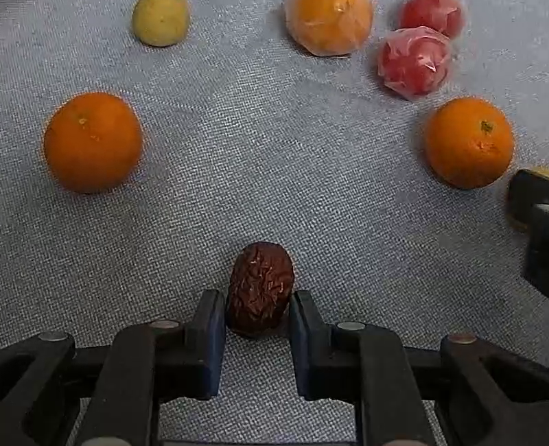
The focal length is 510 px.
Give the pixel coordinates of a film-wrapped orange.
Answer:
[330, 12]

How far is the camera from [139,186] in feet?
0.639

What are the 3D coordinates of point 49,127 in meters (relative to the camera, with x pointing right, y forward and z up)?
(-0.084, 0.176, 0.035)

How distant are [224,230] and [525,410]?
13.8 centimetres

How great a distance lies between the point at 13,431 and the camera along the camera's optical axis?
0.202 feet

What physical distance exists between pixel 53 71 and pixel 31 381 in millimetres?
175

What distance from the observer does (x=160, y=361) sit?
0.098m

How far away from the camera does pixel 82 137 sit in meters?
0.173

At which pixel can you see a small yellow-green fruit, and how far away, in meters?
(159, 16), 0.209 meters

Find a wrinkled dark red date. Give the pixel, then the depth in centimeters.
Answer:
(259,296), 15.5 centimeters

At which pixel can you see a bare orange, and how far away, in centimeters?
(92, 151), 17.5 centimeters

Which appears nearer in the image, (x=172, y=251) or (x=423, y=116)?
(x=172, y=251)

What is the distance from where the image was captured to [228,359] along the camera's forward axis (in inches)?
6.83

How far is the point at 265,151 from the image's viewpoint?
207mm

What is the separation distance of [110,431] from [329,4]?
0.189m

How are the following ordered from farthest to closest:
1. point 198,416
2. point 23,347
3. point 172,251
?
1. point 172,251
2. point 198,416
3. point 23,347

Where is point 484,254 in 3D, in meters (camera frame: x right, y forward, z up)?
(0.087, 0.199, -0.014)

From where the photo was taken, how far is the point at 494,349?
9.1 centimetres

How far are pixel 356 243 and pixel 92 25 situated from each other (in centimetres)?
16.0

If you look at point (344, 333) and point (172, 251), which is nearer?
point (344, 333)

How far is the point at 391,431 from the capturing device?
6.8 centimetres
